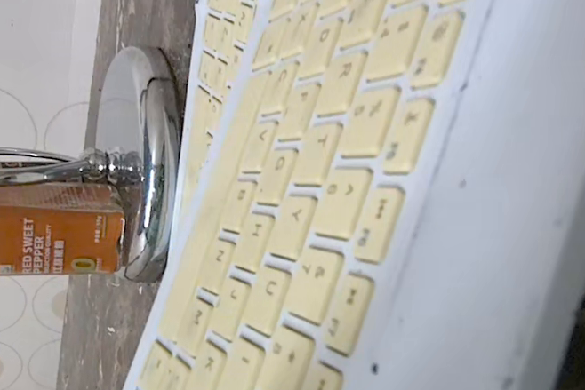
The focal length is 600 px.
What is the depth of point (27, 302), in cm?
76.6
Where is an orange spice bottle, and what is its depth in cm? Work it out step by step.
Pixel: (48, 227)
Endpoints: (26, 185), (26, 274)
Span in pixels = 274 - 185 = 89 px
True span ≈ 4.9 cm
Depth = focal length × true span / span in pixels = 600 × 4.9 / 89 = 33.0 cm
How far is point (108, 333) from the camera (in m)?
0.53
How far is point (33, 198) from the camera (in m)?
0.35
